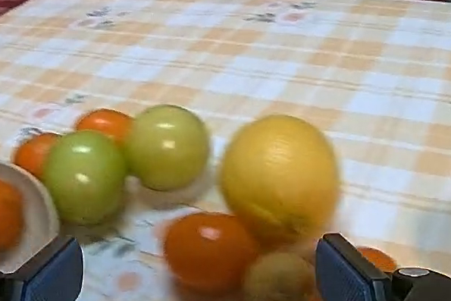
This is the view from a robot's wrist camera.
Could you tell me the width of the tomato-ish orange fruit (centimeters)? Approximately 3.9cm.
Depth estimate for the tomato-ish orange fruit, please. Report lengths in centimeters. Approximately 22.7cm.
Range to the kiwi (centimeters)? Approximately 21.3cm.
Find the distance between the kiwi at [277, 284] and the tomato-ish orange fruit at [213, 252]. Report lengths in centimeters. Approximately 3.0cm.
